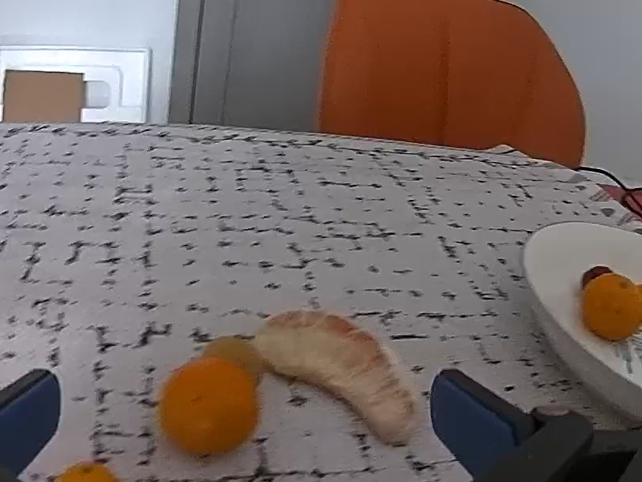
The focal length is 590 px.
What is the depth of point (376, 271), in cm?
34.8
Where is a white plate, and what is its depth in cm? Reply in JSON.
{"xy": [633, 254], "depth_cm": 36.2}
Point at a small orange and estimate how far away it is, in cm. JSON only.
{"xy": [208, 404], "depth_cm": 21.1}
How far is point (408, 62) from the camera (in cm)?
79.0
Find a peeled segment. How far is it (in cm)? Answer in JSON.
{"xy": [317, 348], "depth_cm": 26.7}
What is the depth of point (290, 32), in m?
1.674
